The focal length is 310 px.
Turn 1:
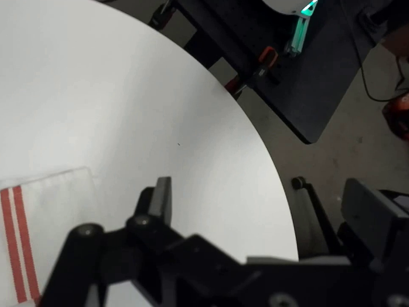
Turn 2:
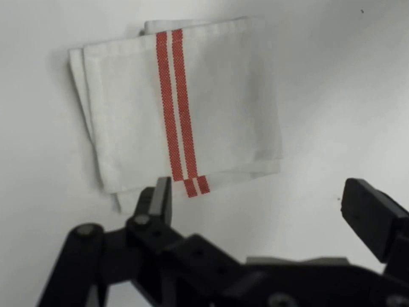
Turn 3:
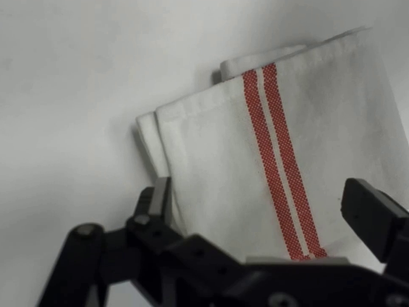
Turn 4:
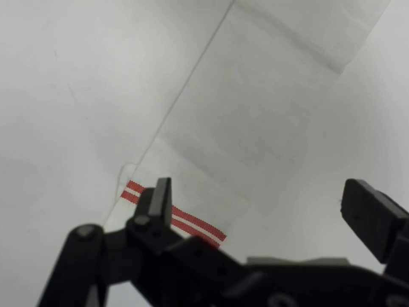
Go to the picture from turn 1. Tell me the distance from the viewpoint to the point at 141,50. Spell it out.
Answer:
Fifty-two centimetres.
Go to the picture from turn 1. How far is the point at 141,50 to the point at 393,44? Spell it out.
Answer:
Two hundred fifty-seven centimetres.
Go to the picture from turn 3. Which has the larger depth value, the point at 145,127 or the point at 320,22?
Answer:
The point at 320,22.
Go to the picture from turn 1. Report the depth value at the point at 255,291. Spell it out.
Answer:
Eight centimetres.
